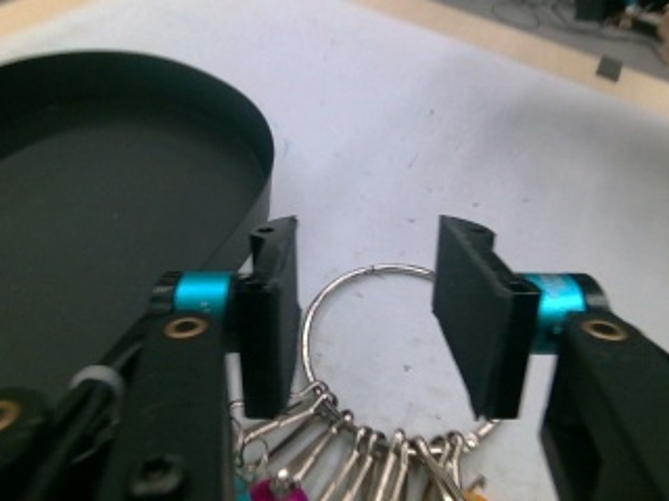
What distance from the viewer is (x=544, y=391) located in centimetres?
18.6

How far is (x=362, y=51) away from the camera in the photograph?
1.125 feet

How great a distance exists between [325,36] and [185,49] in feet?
0.352

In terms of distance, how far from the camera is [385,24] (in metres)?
0.380

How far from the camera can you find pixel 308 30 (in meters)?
0.352

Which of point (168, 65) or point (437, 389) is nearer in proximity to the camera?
point (437, 389)

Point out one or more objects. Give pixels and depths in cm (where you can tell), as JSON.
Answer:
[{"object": "thin steel key ring", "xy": [366, 314]}, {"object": "oval black tray", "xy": [74, 197], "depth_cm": 21.0}]

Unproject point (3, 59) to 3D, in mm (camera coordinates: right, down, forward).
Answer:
(-201, -116, 270)

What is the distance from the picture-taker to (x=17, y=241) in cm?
19.1

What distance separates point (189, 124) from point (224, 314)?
0.651ft

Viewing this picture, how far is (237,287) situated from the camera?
0.081 m

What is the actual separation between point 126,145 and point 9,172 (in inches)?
2.16

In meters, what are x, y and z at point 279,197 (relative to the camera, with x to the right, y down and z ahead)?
(-0.028, -0.027, 0.232)

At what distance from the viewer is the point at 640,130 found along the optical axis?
1.092ft

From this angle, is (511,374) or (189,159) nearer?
(511,374)

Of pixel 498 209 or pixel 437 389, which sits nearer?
pixel 437 389

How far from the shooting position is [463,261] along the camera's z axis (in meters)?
0.096

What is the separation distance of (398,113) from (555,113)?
0.400 feet
